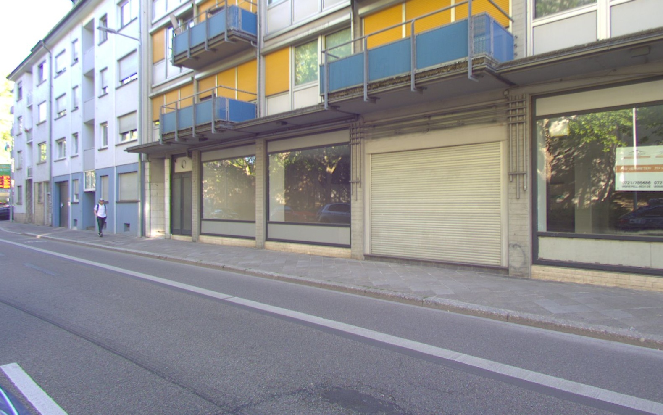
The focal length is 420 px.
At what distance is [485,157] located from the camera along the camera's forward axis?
833cm

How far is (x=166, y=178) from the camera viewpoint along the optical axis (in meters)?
17.5

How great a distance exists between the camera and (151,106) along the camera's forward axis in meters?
18.7

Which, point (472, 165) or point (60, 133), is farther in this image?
point (60, 133)

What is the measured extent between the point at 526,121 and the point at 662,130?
6.60m

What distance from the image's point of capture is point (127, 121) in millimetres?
20487

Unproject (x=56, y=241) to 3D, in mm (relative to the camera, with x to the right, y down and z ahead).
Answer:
(-12993, 1574, 20256)

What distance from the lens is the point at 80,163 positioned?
25145 mm

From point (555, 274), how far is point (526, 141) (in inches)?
94.7

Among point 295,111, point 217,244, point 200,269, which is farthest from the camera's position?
point 217,244

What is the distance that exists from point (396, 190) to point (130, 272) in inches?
260

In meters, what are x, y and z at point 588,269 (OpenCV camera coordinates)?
(4.43, 1.04, 7.14)

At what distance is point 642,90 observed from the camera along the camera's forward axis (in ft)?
21.5

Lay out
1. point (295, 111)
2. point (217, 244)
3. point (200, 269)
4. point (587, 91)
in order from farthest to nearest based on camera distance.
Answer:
point (217, 244), point (295, 111), point (200, 269), point (587, 91)

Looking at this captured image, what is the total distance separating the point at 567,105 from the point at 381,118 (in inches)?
159

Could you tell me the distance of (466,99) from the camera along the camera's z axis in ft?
27.9

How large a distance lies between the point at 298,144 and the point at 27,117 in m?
33.2

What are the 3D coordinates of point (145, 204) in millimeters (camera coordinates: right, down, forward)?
(-8221, -134, 18828)

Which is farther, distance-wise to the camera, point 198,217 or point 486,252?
point 198,217

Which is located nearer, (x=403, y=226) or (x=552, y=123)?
(x=552, y=123)

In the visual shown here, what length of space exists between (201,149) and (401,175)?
8853mm

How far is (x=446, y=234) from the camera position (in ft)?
29.3

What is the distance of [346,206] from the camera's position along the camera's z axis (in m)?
22.1
